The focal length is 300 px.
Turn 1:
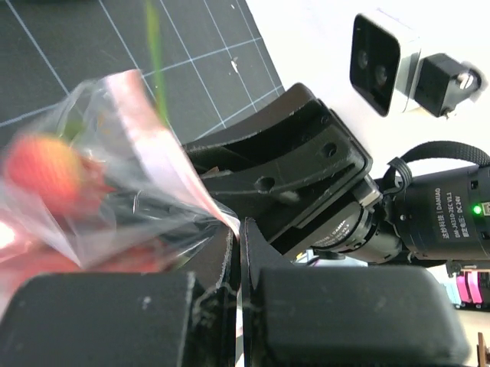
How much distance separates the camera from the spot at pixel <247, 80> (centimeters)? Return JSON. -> {"answer_cm": 57.8}
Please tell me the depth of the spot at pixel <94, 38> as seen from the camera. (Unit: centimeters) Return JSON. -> {"answer_cm": 35.4}
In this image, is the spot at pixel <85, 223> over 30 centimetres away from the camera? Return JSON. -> {"answer": false}
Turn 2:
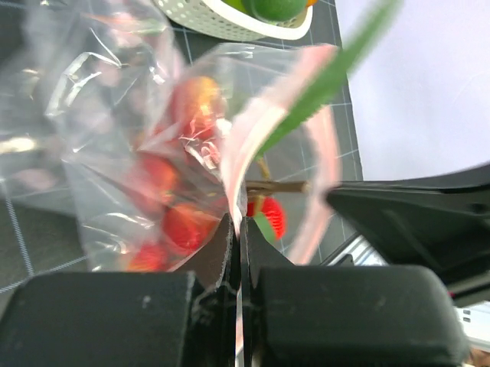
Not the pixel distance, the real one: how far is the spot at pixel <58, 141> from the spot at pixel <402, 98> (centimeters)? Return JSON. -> {"answer_cm": 67.8}
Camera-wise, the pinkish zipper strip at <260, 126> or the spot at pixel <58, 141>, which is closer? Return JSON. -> {"answer": "pinkish zipper strip at <260, 126>"}
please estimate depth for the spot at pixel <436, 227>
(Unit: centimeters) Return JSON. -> {"answer_cm": 17.1}
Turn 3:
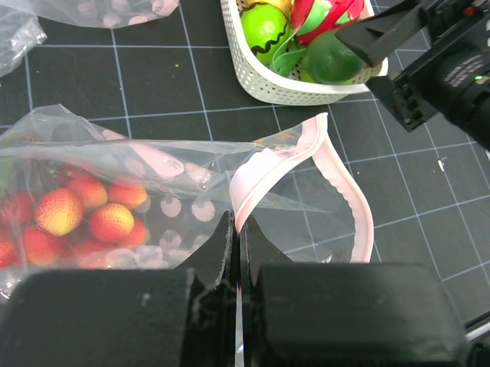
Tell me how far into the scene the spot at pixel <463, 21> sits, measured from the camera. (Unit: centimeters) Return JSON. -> {"answer_cm": 25.0}
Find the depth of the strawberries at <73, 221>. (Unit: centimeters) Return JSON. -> {"answer_cm": 31.0}
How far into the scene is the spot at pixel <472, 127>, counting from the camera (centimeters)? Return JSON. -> {"answer_cm": 23.7}
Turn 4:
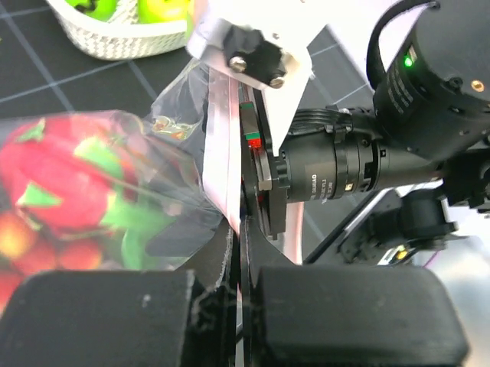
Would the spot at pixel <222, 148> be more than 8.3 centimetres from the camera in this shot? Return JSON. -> {"answer": true}
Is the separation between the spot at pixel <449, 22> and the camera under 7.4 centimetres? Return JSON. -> {"answer": false}
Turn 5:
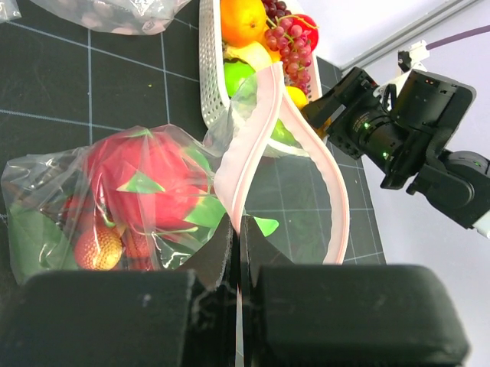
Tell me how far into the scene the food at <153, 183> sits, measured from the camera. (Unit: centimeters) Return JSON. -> {"answer_cm": 27.5}
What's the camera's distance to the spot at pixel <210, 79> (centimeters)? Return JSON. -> {"answer_cm": 42.6}
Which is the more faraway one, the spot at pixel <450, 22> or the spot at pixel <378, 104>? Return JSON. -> {"answer": "spot at pixel <450, 22>"}
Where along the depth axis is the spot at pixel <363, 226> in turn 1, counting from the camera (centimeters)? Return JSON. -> {"answer_cm": 19.3}
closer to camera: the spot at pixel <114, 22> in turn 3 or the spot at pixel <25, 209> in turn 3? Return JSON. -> {"answer": "spot at pixel <25, 209> in turn 3"}
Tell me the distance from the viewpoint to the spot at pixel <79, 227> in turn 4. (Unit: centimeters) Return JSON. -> {"answer_cm": 28.6}
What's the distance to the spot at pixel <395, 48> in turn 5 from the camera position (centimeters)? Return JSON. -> {"answer_cm": 79.5}
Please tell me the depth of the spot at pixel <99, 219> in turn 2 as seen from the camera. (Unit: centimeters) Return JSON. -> {"answer_cm": 27.0}
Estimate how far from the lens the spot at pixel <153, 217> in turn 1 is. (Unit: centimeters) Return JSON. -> {"answer_cm": 15.0}
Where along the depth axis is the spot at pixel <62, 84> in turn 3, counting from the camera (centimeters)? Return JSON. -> {"answer_cm": 36.8}
